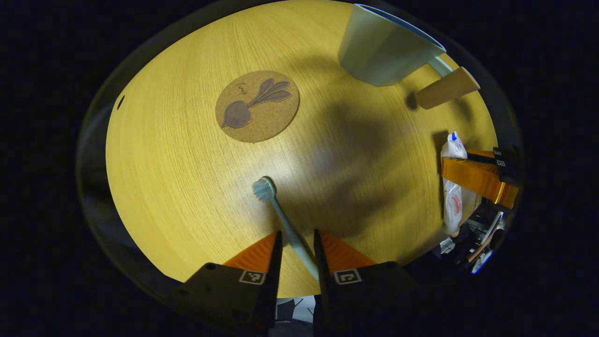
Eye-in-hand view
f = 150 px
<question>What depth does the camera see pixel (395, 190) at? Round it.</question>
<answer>About 13 cm.</answer>
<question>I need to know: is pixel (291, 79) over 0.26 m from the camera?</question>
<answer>Nope.</answer>
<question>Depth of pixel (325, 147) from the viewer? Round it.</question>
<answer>About 13 cm.</answer>
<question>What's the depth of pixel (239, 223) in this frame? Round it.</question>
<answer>About 13 cm.</answer>
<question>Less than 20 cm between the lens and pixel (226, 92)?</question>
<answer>Yep.</answer>
